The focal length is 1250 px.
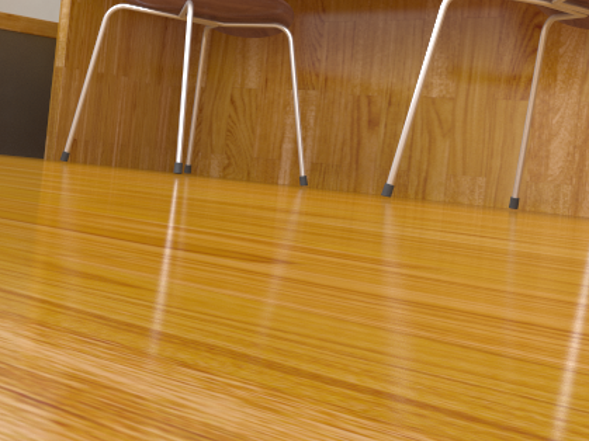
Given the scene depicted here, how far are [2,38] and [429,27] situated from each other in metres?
1.28

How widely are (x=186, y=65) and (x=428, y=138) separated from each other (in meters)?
0.78

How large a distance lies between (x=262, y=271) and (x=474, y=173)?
2740 mm

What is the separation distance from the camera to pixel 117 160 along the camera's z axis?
359 cm

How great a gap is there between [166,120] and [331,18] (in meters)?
0.65

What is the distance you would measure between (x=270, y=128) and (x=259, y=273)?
10.6ft

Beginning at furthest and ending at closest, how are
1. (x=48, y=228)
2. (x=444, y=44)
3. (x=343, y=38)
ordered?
(x=343, y=38), (x=444, y=44), (x=48, y=228)

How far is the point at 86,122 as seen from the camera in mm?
3501

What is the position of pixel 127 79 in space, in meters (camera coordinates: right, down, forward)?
(-0.48, -0.41, 3.58)

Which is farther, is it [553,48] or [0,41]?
[0,41]

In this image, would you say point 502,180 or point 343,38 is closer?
point 502,180

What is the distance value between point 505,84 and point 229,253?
8.76 feet

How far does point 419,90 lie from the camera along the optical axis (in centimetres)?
209

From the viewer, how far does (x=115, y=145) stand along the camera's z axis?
11.7ft

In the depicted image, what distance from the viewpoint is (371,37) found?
3.22 metres

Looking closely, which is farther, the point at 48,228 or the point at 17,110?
the point at 17,110

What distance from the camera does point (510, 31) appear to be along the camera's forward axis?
2.91m

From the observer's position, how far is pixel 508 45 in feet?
9.55

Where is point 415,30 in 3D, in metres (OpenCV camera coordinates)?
(0.30, -0.48, 3.11)

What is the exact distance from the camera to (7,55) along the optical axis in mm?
3586

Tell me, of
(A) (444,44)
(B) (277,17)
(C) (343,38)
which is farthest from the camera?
(C) (343,38)

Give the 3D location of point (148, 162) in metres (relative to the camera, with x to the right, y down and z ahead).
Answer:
(-0.43, -0.17, 3.67)

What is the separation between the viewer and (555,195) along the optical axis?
2.80m
